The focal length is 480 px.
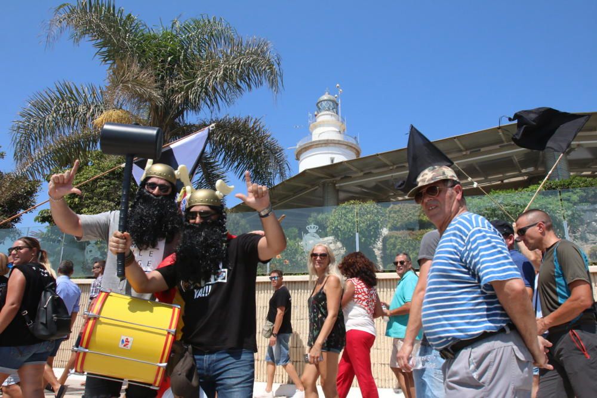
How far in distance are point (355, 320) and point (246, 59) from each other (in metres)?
8.61

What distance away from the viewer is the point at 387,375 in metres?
8.27

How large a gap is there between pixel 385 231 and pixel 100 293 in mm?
7510

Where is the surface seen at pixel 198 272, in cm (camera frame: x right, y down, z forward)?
(-58, 43, 276)

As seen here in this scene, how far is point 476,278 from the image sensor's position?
7.61 feet

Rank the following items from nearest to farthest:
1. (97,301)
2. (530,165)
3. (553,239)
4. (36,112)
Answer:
(97,301) → (553,239) → (36,112) → (530,165)

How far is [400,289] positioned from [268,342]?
394 cm

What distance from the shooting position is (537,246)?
12.7 ft

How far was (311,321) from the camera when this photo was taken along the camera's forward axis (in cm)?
532

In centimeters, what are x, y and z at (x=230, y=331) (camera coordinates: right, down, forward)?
(-38, 74, 268)

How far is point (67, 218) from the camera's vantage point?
3.18 m

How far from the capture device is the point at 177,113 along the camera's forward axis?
12305 millimetres

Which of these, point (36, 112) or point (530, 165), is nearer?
point (36, 112)

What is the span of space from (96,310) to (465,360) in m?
1.90

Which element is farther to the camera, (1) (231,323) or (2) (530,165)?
(2) (530,165)

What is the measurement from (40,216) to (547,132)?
16.2 m

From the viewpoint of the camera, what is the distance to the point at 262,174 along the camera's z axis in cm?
1254

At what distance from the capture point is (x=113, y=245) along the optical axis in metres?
2.54

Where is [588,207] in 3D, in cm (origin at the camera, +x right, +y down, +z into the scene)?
(521, 16, 857)

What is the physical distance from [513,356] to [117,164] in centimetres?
1156

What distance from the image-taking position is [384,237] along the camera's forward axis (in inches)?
375

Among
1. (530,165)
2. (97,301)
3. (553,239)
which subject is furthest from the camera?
(530,165)

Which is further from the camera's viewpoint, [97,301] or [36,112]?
[36,112]
